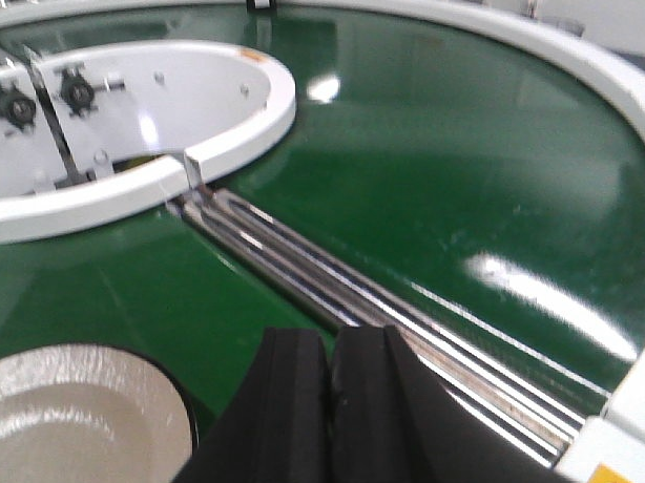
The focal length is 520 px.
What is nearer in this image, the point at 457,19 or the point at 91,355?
the point at 91,355

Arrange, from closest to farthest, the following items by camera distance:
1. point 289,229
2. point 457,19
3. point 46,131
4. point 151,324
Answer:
point 151,324 → point 289,229 → point 46,131 → point 457,19

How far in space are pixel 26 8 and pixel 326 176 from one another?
1.134m

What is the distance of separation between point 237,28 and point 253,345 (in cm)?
100.9

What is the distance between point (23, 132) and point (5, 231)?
0.488m

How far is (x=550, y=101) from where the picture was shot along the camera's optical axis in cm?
84.6

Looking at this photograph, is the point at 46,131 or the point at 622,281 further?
the point at 46,131

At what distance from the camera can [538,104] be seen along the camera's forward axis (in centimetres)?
84.1

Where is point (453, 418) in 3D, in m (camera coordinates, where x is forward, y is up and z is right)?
(0.086, -0.029, 0.021)

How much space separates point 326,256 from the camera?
55.8 centimetres

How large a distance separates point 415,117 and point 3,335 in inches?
24.57

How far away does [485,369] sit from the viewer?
43.7 cm

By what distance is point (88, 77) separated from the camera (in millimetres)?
1008

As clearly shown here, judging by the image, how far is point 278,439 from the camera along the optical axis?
82mm

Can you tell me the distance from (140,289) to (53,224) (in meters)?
0.148

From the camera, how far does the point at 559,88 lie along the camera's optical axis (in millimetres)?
887

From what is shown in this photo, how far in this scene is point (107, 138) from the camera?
1.085 metres

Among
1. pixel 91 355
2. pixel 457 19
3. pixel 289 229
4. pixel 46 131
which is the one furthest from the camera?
pixel 457 19

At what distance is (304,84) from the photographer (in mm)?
954

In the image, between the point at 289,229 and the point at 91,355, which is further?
the point at 289,229

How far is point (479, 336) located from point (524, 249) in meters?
0.139

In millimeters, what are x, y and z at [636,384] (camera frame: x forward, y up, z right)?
(362, -99, 216)

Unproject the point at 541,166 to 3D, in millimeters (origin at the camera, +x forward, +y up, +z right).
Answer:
(687, 100, 290)
